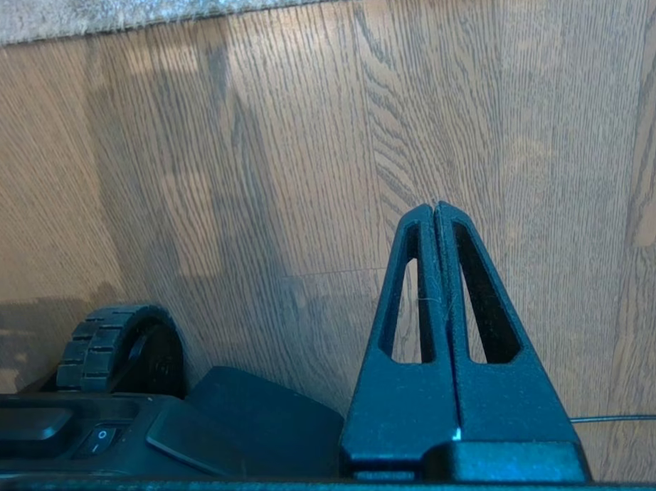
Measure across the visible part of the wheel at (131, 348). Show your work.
Actual size ≈ 12.6 cm
Endpoints: (66, 346), (181, 351)
Size in the image = sqrt((181 - 66)^2 + (351 - 346)^2) = 115 px
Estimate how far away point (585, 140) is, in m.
0.436
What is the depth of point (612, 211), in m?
0.463
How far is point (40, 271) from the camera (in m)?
0.533
